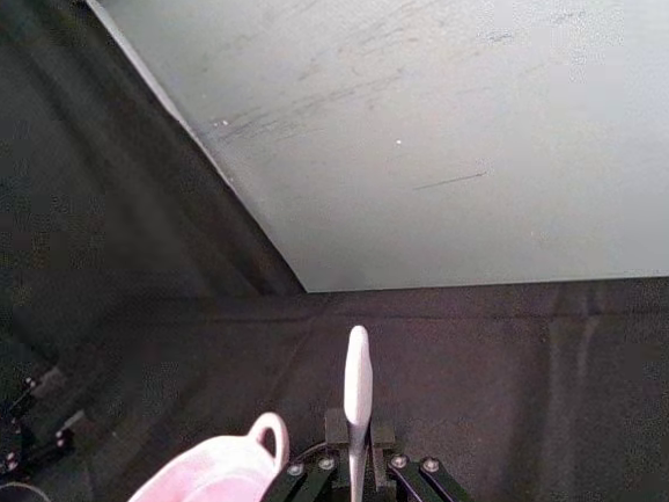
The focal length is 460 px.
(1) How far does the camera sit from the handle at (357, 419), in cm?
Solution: The depth of the handle at (357, 419) is 15 cm.
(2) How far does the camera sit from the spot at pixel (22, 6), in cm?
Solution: The depth of the spot at pixel (22, 6) is 75 cm.
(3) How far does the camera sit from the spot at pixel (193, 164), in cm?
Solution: The depth of the spot at pixel (193, 164) is 91 cm.
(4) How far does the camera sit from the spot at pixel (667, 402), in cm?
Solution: The depth of the spot at pixel (667, 402) is 28 cm.
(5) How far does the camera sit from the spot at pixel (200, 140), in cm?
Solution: The depth of the spot at pixel (200, 140) is 93 cm.
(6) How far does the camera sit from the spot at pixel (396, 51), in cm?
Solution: The depth of the spot at pixel (396, 51) is 63 cm.
